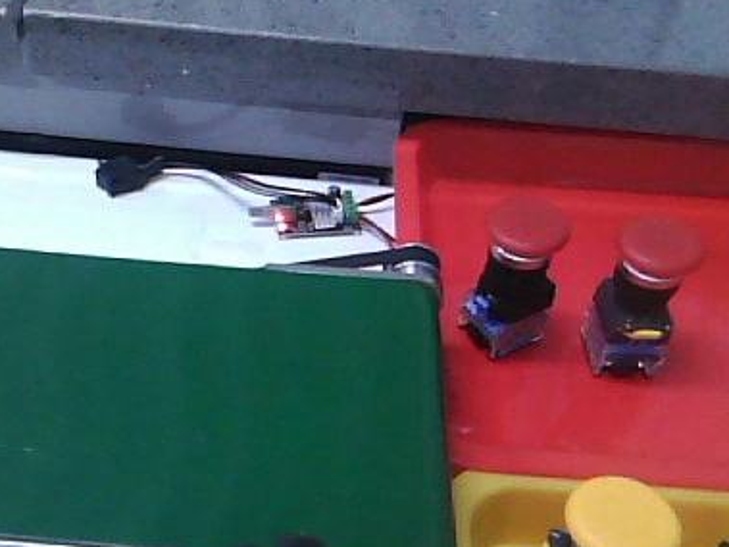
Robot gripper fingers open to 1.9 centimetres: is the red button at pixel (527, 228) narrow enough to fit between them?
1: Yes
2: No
2
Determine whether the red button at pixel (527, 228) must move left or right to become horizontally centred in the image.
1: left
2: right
1
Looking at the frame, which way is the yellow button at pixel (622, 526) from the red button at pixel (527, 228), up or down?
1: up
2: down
2
